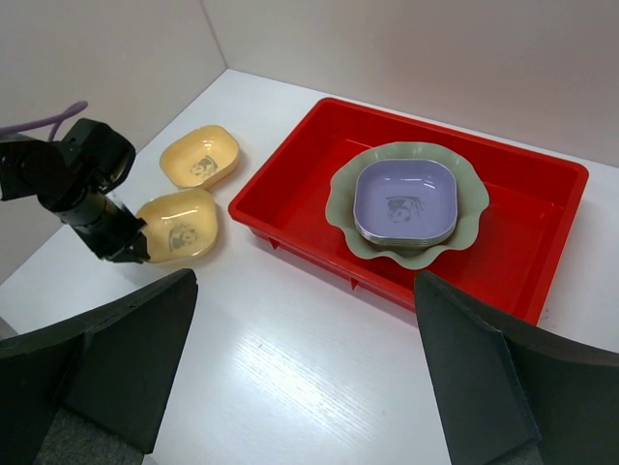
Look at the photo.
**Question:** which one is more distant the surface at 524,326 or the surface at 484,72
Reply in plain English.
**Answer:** Out of the surface at 524,326 and the surface at 484,72, the one further from the camera is the surface at 484,72.

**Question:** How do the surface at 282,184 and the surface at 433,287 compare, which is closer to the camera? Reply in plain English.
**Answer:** In this photo, of the surface at 282,184 and the surface at 433,287, the one closer to the camera is the surface at 433,287.

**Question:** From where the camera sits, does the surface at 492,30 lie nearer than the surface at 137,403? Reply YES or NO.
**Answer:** NO.

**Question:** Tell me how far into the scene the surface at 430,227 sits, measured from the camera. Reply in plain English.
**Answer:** Measured from the camera, the surface at 430,227 is 54cm away.

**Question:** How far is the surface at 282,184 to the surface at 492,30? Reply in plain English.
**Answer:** The surface at 282,184 and the surface at 492,30 sit about 39cm from each other.

